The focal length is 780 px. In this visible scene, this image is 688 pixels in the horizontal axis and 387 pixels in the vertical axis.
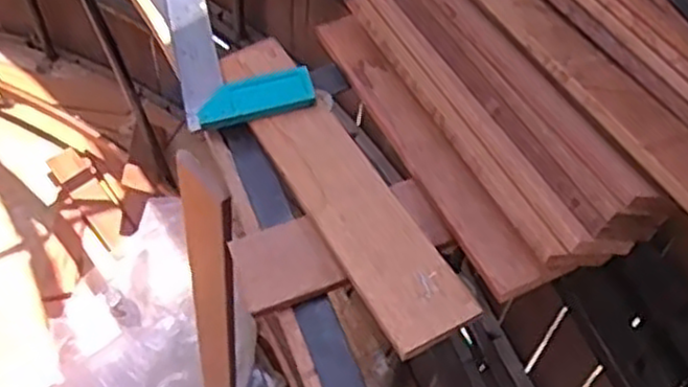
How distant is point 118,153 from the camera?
5.240 ft

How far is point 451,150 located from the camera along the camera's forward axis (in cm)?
61.9

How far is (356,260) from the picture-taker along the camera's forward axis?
1.882 feet

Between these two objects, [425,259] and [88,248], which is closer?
[425,259]

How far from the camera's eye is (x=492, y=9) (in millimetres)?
670

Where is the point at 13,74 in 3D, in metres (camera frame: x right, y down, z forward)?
(-0.816, -0.293, 1.911)

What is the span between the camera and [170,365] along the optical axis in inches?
47.18

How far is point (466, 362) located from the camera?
1.133 m

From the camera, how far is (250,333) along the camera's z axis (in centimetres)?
126.6

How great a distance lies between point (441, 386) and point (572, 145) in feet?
2.774

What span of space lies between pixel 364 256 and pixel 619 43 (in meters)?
0.272

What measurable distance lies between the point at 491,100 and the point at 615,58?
0.109 m

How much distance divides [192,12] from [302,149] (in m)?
0.208

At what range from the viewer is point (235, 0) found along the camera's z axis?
1447mm

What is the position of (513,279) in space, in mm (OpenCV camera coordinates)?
(118, 60, 540)

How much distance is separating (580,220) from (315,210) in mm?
194

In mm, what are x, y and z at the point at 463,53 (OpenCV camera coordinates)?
(99, -116, 644)

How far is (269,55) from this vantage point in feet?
2.349

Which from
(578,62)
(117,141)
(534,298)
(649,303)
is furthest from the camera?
(117,141)

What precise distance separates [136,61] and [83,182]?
0.934 ft

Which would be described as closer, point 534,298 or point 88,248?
point 534,298

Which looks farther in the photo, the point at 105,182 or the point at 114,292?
the point at 105,182

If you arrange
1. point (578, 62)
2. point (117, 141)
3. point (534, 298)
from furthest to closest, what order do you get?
point (117, 141) > point (534, 298) > point (578, 62)
